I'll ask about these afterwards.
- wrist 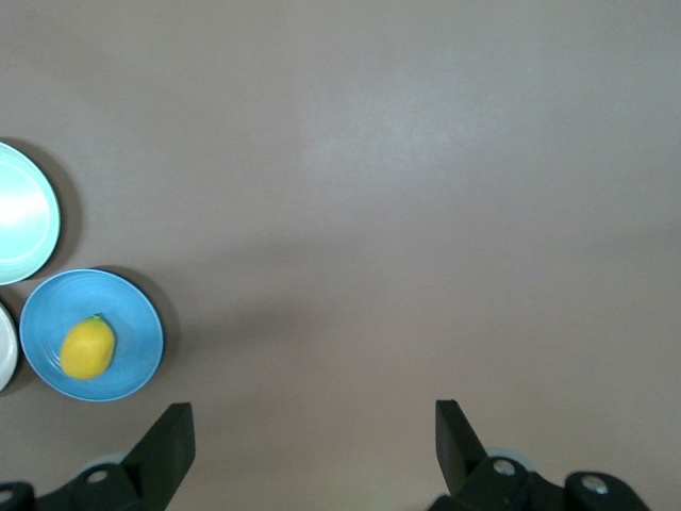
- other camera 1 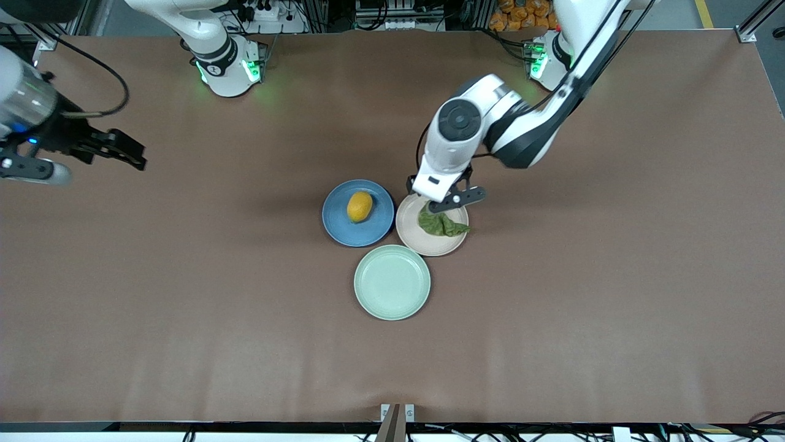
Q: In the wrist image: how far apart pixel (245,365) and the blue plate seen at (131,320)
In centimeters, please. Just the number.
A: 17.5
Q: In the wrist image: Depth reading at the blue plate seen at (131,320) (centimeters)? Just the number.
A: 58.8
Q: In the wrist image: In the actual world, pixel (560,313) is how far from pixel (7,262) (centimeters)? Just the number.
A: 79.5
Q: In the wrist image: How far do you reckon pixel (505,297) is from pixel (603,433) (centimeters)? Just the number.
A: 28.4
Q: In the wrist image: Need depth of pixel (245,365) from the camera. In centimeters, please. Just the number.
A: 61.4
